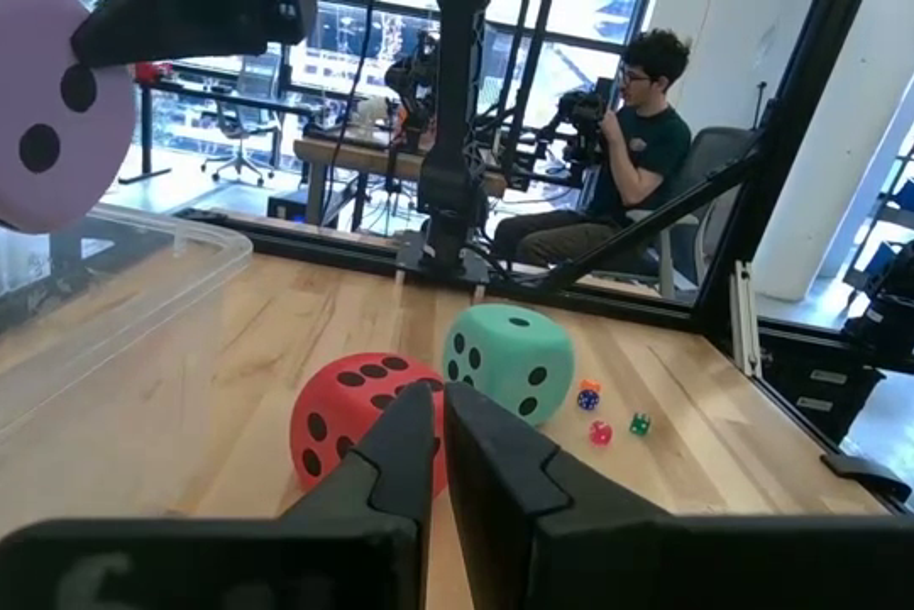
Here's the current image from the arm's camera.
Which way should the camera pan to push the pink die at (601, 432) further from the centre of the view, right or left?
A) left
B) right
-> A) left
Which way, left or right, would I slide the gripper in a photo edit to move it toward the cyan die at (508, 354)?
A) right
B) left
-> A) right
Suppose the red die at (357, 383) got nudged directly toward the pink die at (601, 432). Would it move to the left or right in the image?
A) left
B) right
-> B) right
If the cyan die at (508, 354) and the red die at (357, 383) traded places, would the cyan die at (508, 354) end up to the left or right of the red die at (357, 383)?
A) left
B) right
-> A) left
